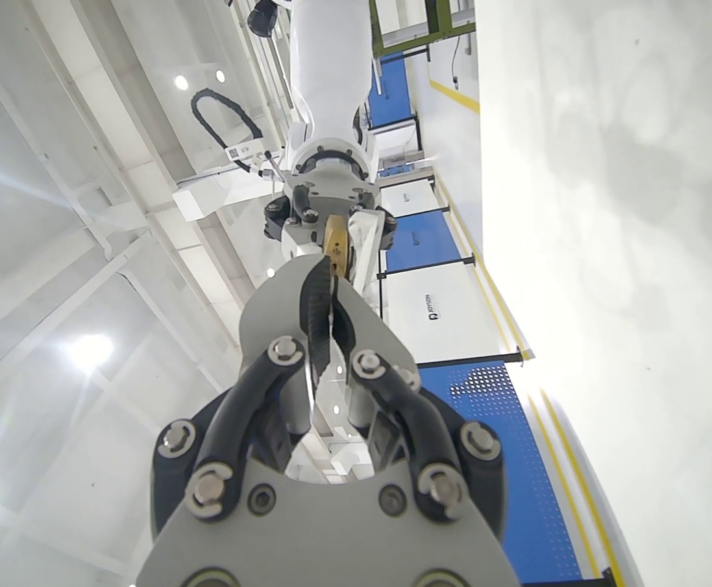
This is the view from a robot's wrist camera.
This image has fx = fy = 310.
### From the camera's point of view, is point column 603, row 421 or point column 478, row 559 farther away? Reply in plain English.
Point column 603, row 421 is more distant.

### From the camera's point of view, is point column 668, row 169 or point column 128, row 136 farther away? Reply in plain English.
Point column 128, row 136 is more distant.

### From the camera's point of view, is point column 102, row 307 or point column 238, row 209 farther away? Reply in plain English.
Point column 238, row 209 is more distant.

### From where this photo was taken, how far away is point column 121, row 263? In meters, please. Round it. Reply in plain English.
2.9 m.

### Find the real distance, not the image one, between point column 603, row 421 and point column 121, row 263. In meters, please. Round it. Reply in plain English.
Around 3.7 m.

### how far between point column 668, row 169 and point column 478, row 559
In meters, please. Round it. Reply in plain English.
0.3 m or so.

